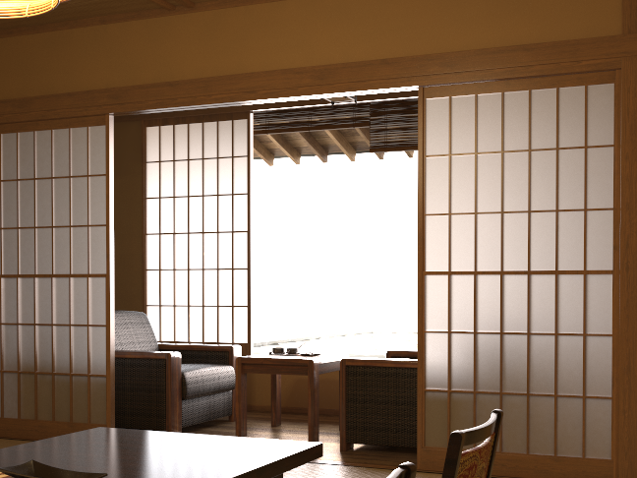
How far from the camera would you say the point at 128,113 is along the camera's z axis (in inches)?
206

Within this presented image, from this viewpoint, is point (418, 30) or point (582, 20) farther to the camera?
point (418, 30)

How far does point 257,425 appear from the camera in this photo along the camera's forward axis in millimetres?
5859

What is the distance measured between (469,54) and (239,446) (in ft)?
7.50

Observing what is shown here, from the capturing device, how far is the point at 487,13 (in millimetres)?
4299

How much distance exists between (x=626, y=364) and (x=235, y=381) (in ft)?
8.11

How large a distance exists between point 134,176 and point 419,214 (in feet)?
11.3

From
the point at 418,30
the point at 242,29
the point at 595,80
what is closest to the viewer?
the point at 595,80

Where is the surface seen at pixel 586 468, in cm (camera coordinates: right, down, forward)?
(126, 108, 398)

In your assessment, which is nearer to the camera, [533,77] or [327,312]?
[533,77]

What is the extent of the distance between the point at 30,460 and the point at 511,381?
5.11m

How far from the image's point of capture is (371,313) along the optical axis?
12.8 meters

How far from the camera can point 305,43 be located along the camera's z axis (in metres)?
4.71

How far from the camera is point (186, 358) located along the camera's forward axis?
621cm

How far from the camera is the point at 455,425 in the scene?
6.69 metres

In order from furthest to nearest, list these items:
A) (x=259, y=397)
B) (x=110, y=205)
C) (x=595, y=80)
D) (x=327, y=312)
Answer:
(x=327, y=312) > (x=259, y=397) > (x=110, y=205) > (x=595, y=80)

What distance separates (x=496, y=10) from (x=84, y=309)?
18.6 feet

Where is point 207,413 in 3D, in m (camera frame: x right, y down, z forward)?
(-0.73, 1.15, 5.75)

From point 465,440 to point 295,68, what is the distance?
2.89m

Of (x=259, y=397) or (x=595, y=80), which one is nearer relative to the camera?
(x=595, y=80)

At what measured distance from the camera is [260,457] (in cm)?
285

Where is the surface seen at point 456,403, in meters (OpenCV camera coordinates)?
(1.08, 1.29, 6.71)

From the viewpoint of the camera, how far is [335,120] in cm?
654
